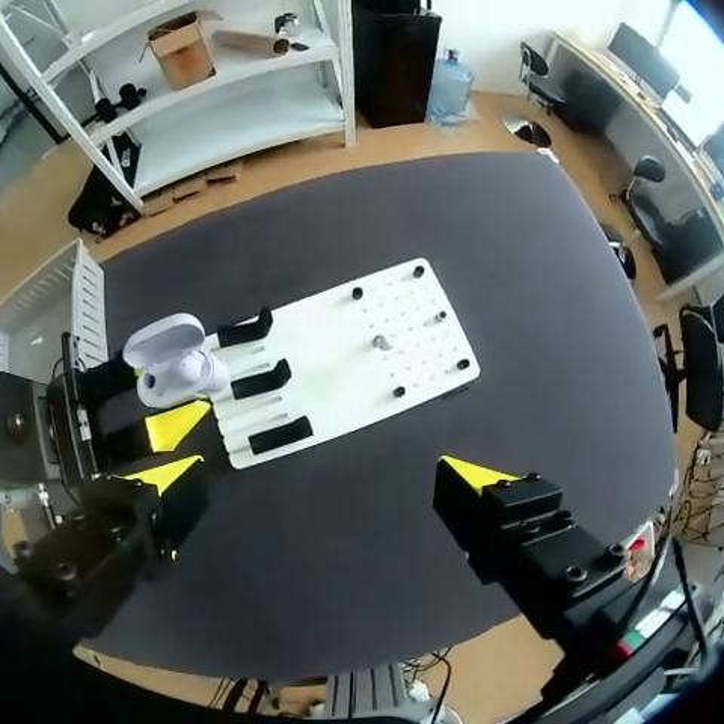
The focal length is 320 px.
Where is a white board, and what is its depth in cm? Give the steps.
Location: (344, 380)
Endpoints: (311, 297), (359, 427)
Size in pixels = sqrt((359 - 311)**2 + (427 - 297)**2) = 139 px
Real size ~ 15.6 cm
Depth = focal length * real size / size in pixels = 320 * 15.6 / 139 = 35.9 cm
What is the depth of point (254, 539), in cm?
31.0
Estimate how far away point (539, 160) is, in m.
0.42
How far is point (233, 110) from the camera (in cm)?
131.2
